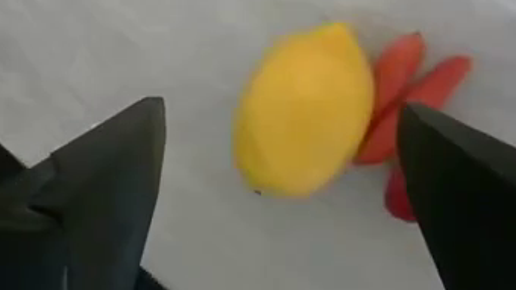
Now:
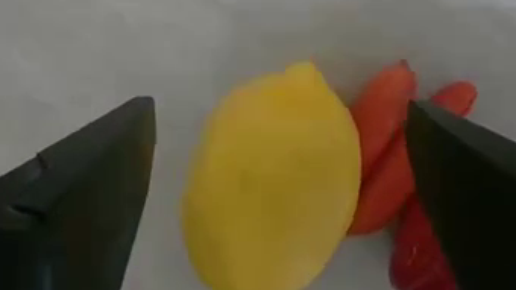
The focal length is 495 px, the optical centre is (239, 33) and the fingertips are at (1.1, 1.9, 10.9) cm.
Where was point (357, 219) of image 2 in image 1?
[360, 152]
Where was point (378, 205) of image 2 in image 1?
[379, 145]
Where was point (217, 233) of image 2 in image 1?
[258, 133]
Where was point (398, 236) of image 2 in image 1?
[395, 169]
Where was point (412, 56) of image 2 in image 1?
[426, 31]
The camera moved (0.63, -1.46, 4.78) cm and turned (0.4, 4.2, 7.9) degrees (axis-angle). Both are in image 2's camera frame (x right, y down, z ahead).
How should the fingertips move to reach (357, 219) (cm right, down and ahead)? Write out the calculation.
Match in image 1: (360, 152)
Lens distortion: small
Corrected for the turn = (360, 152) rotated by (-0.4, -4.2, -7.9) degrees = (338, 139)
Parallax in y = 139 - 219 = -80 px
Pixels from centre = 139 - 33 = 106 px
Depth = (focal length * move down - pixels from centre * move ahead) / parallax = (495 * (-1.46) - 106 * 4.78) / (-80) = (-722.7 - 506.68) / (-80) = -1229.38 / (-80) = 15.4 cm
Right of the camera = (x - centre x) * depth / focal length = (357 - 239) * 15.4 / 495 = 3.7 cm
Down from the camera = (y - centre y) * depth / focal length = (219 - 33) * 15.4 / 495 = 5.8 cm
Offset = (right, down, depth) - fingertips = (3.7, 5.8, 15.4) - (1.1, 1.9, 10.9) = (2.6, 3.9, 4.5) cm
If I closed now, would that point be between the fingertips? no
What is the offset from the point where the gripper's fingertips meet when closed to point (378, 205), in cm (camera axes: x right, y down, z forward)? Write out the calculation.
Match in image 1: (379, 145)
Lens distortion: small
Corrected for the turn = (379, 145) rotated by (-0.4, -4.2, -7.9) degrees = (355, 129)
Parallax in y = 129 - 205 = -76 px
Pixels from centre = 129 - 33 = 96 px
Depth = (focal length * move down - pixels from centre * move ahead) / parallax = (495 * (-1.46) - 96 * 4.78) / (-76) = (-722.7 - 458.88) / (-76) = -1181.58 / (-76) = 15.5 cm
Right of the camera = (x - centre x) * depth / focal length = (378 - 239) * 15.5 / 495 = 4.4 cm
Down from the camera = (y - centre y) * depth / focal length = (205 - 33) * 15.5 / 495 = 5.4 cm
Offset = (right, down, depth) - fingertips = (4.4, 5.4, 15.5) - (1.1, 1.9, 10.9) = (3.3, 3.5, 4.6) cm
If I closed now, would that point be between the fingertips? no
